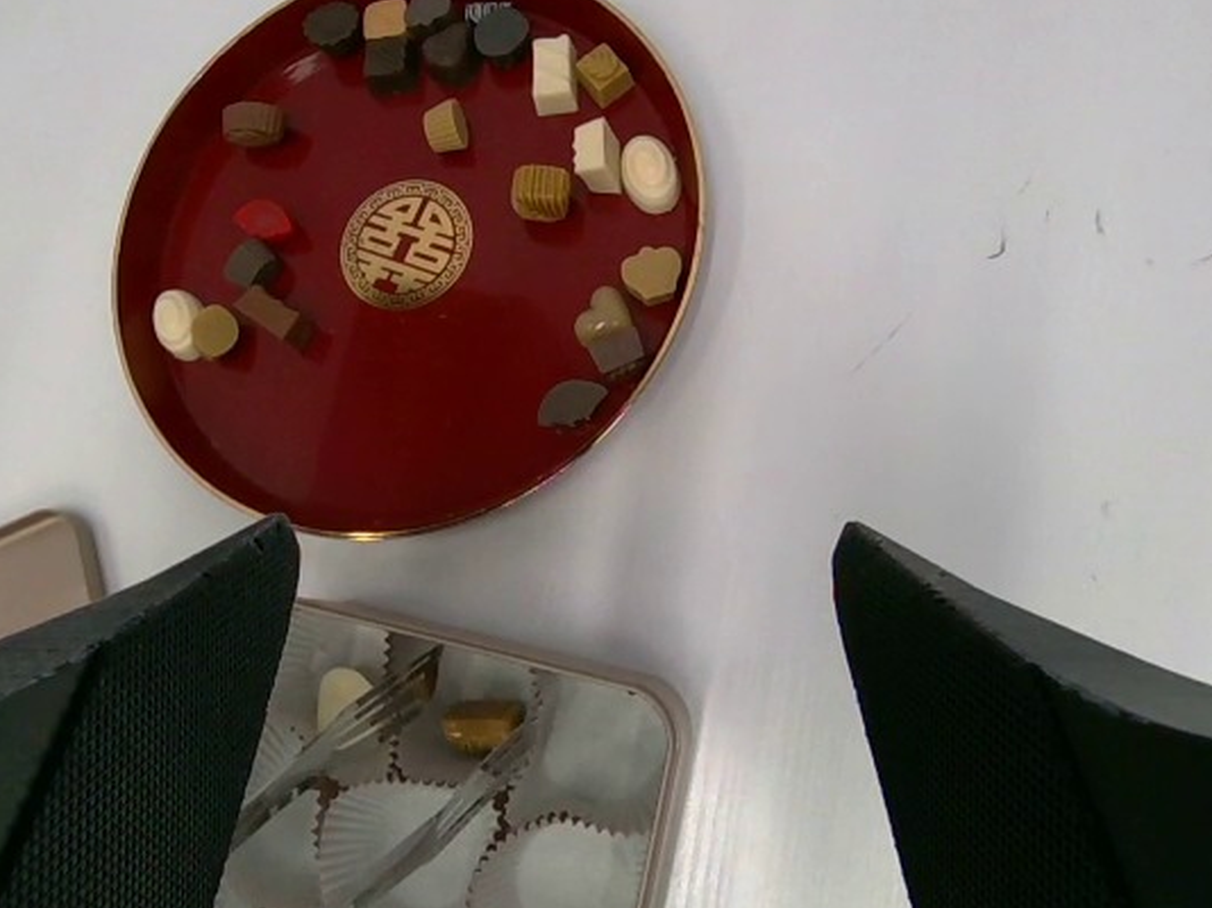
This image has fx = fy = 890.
[request] How far off is the chocolate @ (500, 37) from the red round plate @ (400, 425), in centimeters? Digits only.
[reply] 20.7
[request] How wide must the gripper open to fit around the red round plate, in centimeters? Digits only.
[reply] 30.0
